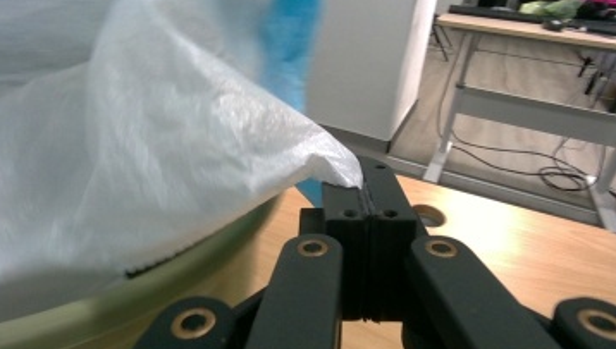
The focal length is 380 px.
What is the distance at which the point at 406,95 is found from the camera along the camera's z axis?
6.780ft

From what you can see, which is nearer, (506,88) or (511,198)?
(511,198)

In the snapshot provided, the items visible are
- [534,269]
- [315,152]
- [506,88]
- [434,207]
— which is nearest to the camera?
[315,152]

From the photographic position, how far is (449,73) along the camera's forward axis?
10.900 ft

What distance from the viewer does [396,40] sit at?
1692 millimetres

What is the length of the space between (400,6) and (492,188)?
3.097 feet

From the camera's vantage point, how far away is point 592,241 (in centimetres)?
45.9

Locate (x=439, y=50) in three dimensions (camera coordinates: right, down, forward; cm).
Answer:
(145.5, -136.9, 404.1)

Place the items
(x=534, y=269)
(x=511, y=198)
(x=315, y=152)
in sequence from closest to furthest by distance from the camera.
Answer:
(x=315, y=152) → (x=534, y=269) → (x=511, y=198)

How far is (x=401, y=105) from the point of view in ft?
6.526

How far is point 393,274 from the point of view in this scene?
0.259ft

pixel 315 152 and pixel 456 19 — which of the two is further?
pixel 456 19

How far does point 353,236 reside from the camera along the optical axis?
8.0 cm

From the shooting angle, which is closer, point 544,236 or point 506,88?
point 544,236

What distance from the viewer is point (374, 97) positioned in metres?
1.866

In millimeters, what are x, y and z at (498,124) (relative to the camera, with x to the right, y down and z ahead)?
(1238, -325, 2377)

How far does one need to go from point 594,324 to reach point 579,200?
2.035 m

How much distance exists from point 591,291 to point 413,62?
1811 mm

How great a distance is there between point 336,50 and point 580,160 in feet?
4.871

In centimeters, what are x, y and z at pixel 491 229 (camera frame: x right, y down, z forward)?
(23.5, 7.0, 47.1)

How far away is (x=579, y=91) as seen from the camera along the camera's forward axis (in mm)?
3114

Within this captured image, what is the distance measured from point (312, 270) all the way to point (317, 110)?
2006 millimetres

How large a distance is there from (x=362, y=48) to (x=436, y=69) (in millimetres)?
1876
